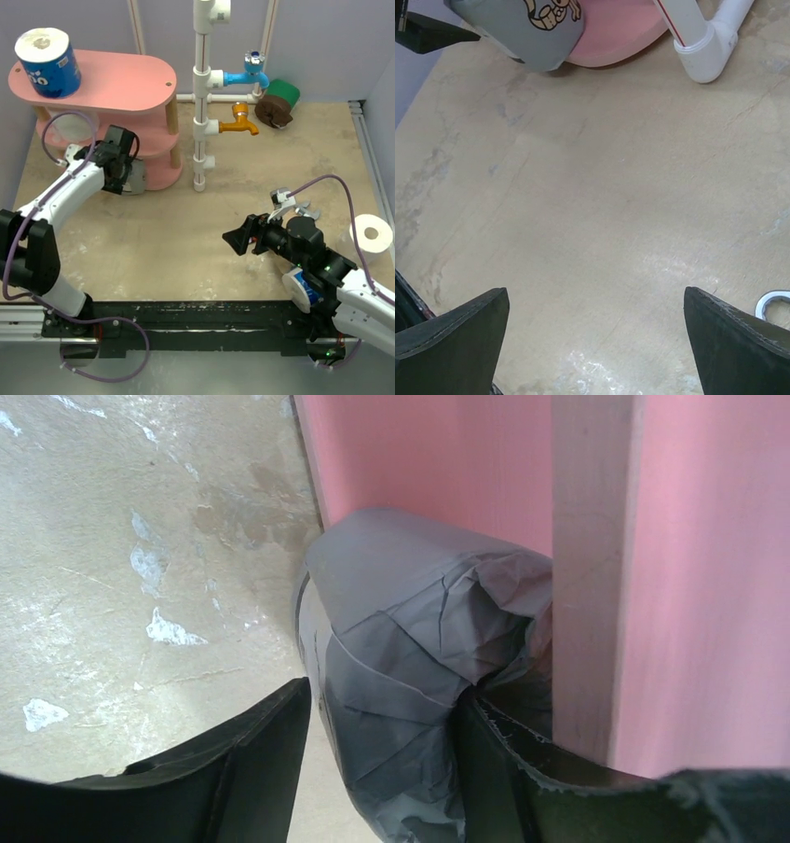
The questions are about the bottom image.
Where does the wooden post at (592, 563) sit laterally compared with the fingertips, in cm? Right: 3.9 centimetres
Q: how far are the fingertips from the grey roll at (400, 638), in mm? 42 millimetres
